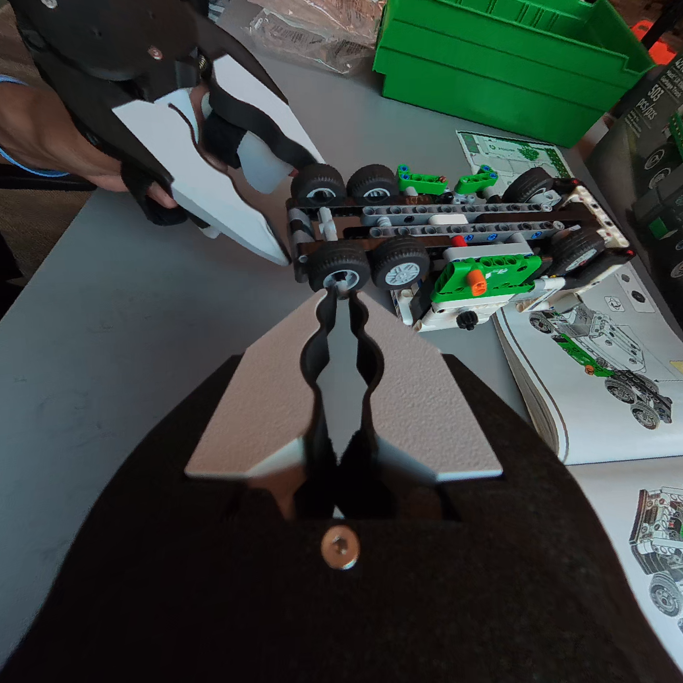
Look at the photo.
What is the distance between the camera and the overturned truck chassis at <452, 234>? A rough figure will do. ~0.17 m
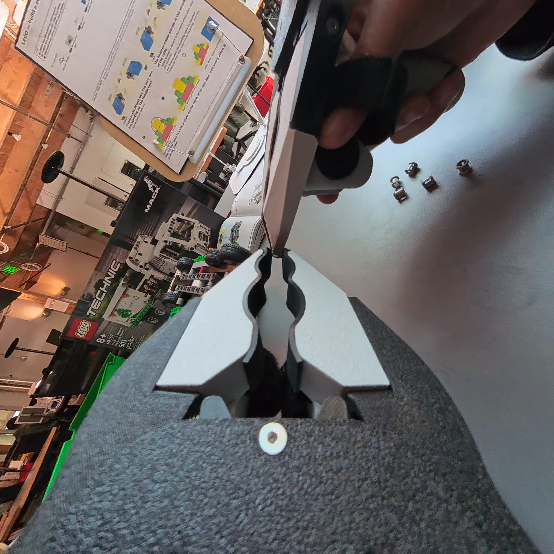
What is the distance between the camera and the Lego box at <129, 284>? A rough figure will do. ~0.47 m
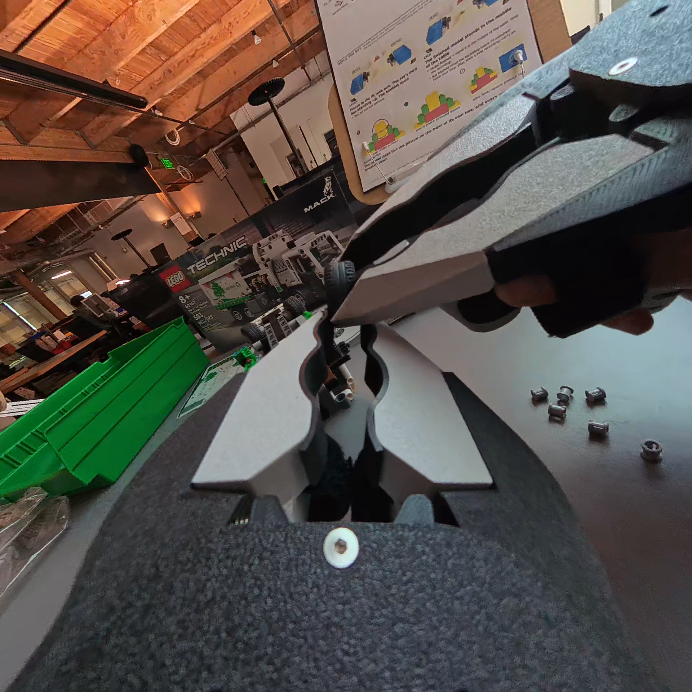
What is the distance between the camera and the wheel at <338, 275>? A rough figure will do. ~0.12 m
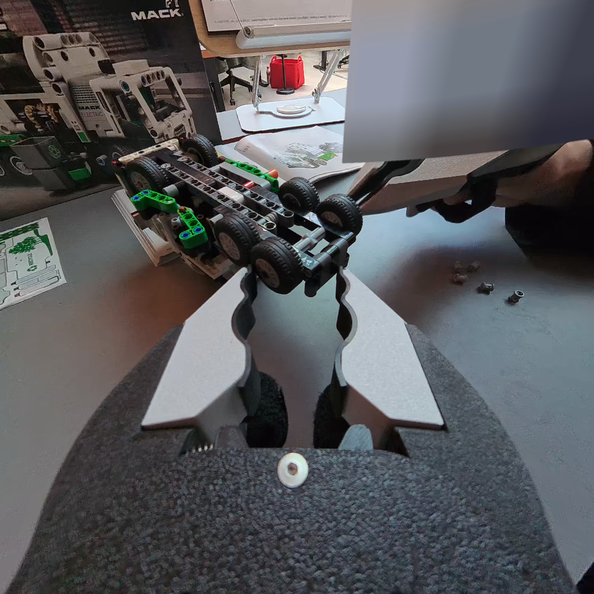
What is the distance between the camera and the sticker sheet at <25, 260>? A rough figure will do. ~0.27 m
